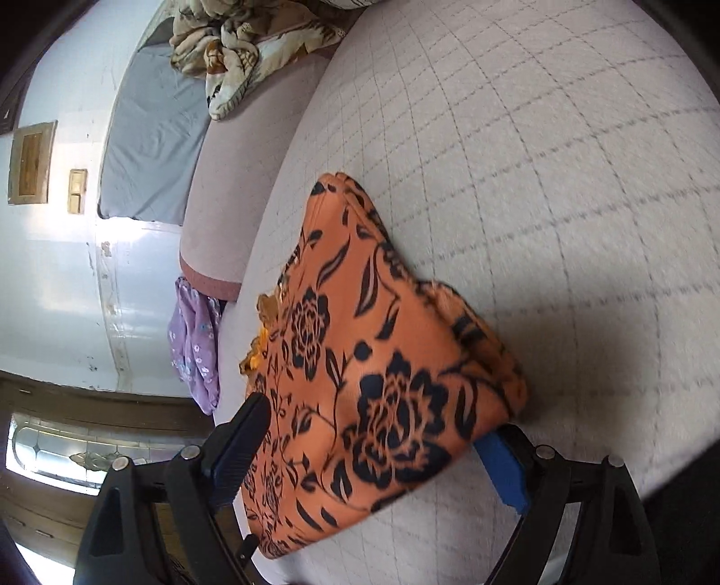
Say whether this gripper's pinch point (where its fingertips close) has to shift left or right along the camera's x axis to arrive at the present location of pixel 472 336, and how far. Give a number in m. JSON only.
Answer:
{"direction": "right", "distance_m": 0.050}

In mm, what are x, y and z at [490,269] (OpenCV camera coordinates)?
(63, -24, 128)

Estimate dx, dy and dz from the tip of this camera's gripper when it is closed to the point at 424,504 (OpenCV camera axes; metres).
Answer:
(0.036, 0.081, 0.013)

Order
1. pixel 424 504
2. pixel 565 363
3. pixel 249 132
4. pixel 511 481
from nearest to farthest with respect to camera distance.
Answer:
pixel 511 481 → pixel 565 363 → pixel 424 504 → pixel 249 132

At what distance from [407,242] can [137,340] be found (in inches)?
53.84

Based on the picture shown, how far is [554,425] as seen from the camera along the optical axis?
92 mm

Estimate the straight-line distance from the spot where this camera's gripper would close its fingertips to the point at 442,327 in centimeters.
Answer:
4.7

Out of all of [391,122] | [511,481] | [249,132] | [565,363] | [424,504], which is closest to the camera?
[511,481]

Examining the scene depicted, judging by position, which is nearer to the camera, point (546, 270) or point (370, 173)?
point (546, 270)

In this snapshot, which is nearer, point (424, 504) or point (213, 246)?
point (424, 504)

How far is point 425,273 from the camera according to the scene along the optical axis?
0.542ft

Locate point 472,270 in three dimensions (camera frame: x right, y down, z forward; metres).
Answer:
(0.057, -0.024, 0.137)

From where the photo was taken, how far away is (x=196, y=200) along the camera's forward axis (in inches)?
22.47

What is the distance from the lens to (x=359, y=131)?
24.6cm

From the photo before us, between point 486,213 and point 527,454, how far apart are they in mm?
117

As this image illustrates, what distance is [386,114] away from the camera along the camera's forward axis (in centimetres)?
20.9

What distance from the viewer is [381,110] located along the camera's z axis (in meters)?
0.216

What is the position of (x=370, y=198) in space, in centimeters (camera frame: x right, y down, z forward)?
(0.5, -10.0, 22.0)

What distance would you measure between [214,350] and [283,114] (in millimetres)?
686

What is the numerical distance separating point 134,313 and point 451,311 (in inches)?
51.37

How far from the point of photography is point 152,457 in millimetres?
887

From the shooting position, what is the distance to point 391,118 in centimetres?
20.2

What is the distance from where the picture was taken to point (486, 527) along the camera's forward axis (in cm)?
10.5

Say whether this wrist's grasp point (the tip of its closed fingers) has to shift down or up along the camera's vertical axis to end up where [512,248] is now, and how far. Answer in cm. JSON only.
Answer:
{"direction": "up", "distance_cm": 7.0}

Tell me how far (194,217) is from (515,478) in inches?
31.12

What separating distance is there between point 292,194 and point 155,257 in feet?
2.626
